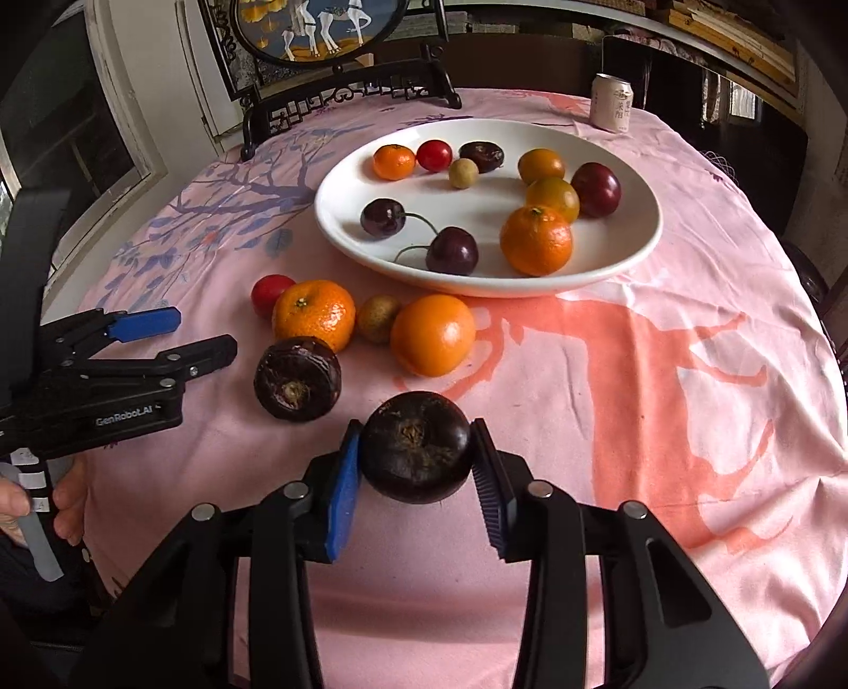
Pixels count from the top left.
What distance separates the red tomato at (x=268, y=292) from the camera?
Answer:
Its depth is about 17 centimetres.
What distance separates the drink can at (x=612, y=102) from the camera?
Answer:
Its depth is about 31 centimetres.
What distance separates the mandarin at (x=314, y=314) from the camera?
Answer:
Its depth is about 15 centimetres.
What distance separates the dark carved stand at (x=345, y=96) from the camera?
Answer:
Its depth is about 46 centimetres.
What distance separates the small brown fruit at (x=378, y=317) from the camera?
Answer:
Its depth is about 16 centimetres.
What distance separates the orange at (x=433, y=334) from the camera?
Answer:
Its depth is about 14 centimetres.
